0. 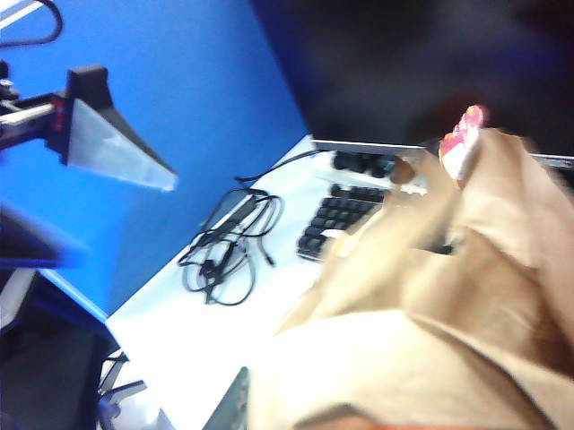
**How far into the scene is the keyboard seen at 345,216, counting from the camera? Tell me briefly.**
It's about 61.1 cm away.

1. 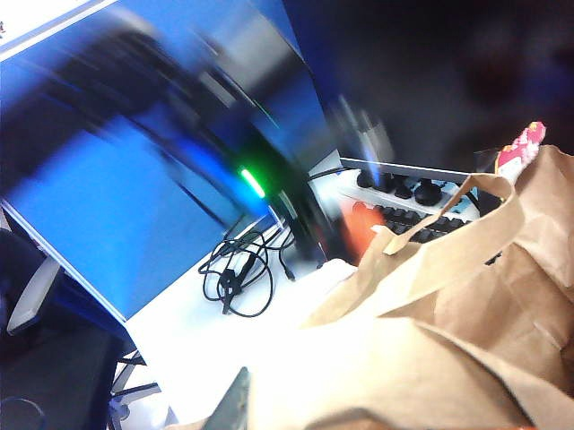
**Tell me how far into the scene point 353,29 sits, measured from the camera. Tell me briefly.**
43.3 cm.

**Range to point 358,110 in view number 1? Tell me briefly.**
51.1 cm from the camera.

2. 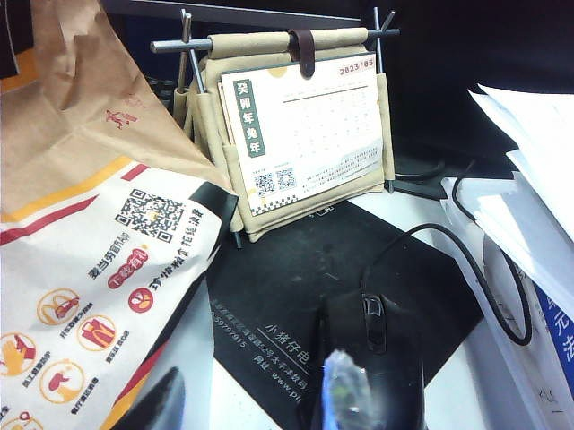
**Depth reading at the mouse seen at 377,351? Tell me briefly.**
The camera is 22.0 cm from the mouse seen at 377,351.

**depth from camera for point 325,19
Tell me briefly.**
I'd estimate 43.7 cm.

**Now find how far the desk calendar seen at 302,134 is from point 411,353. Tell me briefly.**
Close to 20.3 cm.

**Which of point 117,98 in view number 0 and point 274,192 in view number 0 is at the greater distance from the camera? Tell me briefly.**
Point 274,192 in view number 0 sits farther back.

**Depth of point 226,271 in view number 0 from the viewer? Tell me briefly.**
I'd estimate 68.5 cm.

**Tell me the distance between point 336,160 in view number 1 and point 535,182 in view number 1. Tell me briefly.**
I get 58.8 cm.

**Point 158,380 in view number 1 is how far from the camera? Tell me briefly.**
Somewhere near 60.7 cm.

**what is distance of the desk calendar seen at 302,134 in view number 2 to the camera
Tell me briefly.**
Approximately 35.4 cm.

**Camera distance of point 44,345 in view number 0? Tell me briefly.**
110.6 cm from the camera.

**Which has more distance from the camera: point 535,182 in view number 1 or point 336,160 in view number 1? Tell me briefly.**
That would be point 336,160 in view number 1.

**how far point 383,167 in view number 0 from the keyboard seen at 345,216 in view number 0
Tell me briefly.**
Best guess: 10.8 cm.

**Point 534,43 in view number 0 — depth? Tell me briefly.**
It's roughly 32.6 cm from the lens.

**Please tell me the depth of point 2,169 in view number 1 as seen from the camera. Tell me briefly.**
Roughly 55.8 cm.

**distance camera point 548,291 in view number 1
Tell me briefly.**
Around 31.8 cm.

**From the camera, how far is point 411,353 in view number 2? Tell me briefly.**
Close to 22.4 cm.

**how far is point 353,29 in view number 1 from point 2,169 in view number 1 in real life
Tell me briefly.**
Close to 49.6 cm.

